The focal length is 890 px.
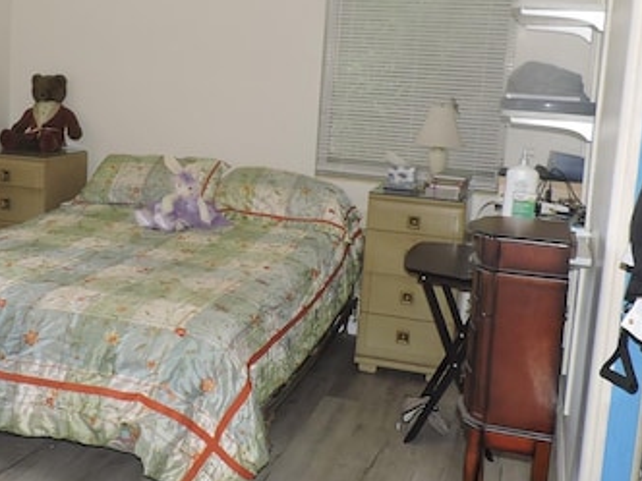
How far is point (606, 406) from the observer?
2303 mm

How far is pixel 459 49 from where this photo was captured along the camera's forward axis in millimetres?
4465

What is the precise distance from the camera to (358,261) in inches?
174

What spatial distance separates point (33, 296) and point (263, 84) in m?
2.14

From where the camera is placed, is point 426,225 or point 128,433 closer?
point 128,433

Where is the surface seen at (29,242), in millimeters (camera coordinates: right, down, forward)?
(-1228, 12, 3655)

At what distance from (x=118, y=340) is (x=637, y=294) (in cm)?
157

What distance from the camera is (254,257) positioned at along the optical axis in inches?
144

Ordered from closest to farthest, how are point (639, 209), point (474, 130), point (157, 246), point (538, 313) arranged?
point (639, 209) → point (538, 313) → point (157, 246) → point (474, 130)

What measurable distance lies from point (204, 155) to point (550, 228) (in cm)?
264

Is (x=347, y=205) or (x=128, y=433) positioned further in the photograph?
(x=347, y=205)

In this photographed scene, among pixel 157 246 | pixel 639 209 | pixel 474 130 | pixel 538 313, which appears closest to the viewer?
pixel 639 209

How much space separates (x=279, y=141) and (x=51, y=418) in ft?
7.60

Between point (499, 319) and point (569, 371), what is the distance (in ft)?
2.80

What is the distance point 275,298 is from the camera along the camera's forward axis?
330 centimetres

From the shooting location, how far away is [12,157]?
459 cm

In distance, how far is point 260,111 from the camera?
472 cm

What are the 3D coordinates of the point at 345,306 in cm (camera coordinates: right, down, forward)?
(11, 31, 428)

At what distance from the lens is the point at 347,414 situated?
12.1 ft

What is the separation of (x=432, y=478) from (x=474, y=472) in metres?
0.69

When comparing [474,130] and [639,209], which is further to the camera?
[474,130]

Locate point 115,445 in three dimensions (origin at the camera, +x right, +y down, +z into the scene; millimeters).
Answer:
(-646, 642, 2784)

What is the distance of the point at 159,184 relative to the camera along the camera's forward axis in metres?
4.49
